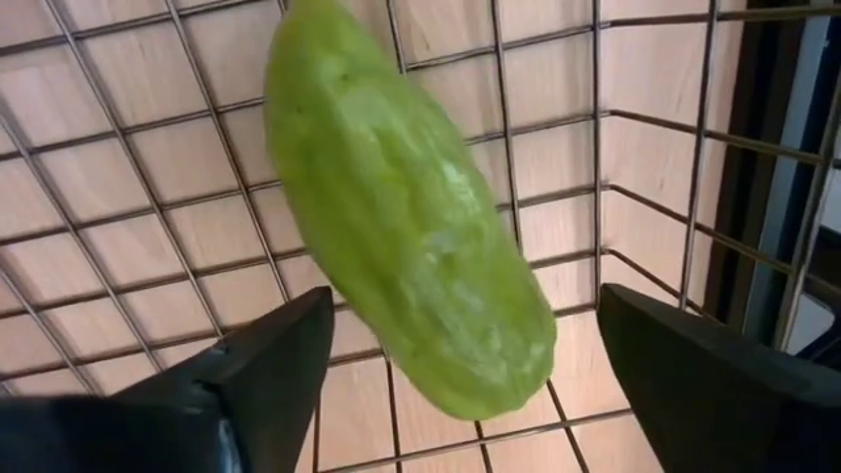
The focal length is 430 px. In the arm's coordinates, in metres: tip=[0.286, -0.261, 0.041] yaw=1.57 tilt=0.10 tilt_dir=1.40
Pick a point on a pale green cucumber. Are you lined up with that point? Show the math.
Pale green cucumber: pixel (400, 209)
Where the gripper would land: (461, 308)
Error right in the picture ≈ -0.015 m
Error up in the picture ≈ 0.027 m
Picture right, in the arm's axes = (cos(yaw), sin(yaw)) = (cos(1.57), sin(1.57)) = (0.001, 1.000)
Picture up, in the arm's axes = (-sin(yaw), cos(yaw)) = (-1.000, 0.001)
Move = error right × picture right + error up × picture up = -0.015 × (0.001, 1.000) + 0.027 × (-1.000, 0.001) = (-0.027, -0.015) m
Target = tip + move = (0.286, -0.261) + (-0.027, -0.015) = (0.259, -0.276) m
Distance to move = √((-0.027)² + (-0.015)²) = 0.031 m
Lined up (within 0.02 m)? 0.031 ≥ 0.02, so no
